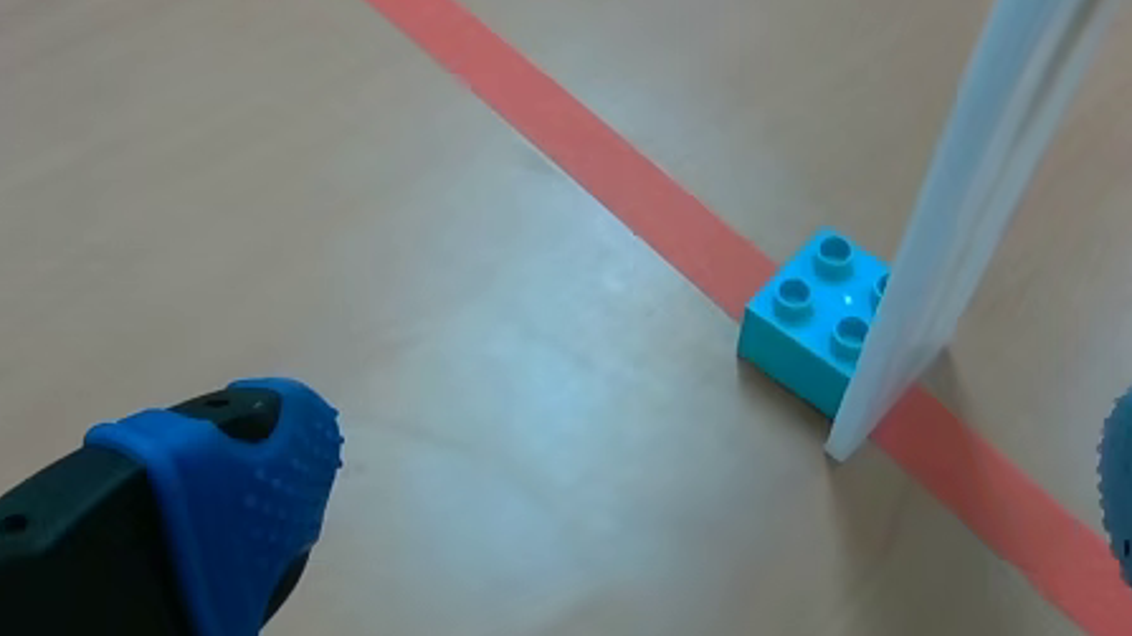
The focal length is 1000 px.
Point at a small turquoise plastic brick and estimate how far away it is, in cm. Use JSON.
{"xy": [804, 325], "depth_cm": 21.6}
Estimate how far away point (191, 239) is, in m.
0.24
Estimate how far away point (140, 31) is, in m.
0.28
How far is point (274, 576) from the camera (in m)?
0.10
